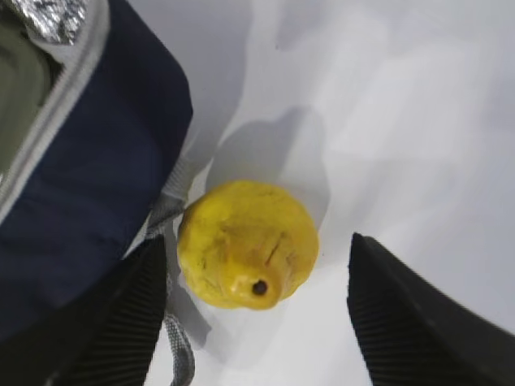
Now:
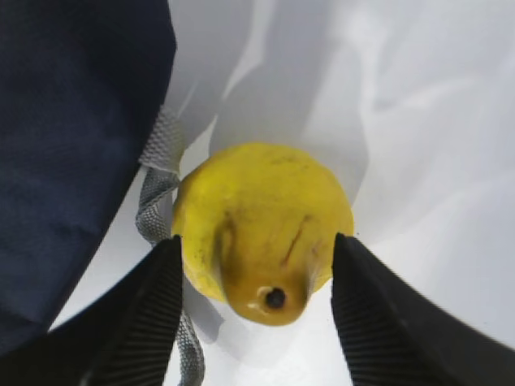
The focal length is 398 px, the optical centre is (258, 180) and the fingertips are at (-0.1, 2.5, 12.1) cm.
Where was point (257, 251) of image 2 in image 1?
[247, 256]
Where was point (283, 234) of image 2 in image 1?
[265, 245]
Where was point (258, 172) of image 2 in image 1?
[247, 201]
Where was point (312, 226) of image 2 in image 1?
[286, 241]
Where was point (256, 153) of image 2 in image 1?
[245, 187]
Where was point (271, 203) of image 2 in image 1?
[257, 223]
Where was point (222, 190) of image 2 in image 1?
[219, 214]
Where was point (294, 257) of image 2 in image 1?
[273, 261]
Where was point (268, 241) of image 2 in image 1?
[254, 249]
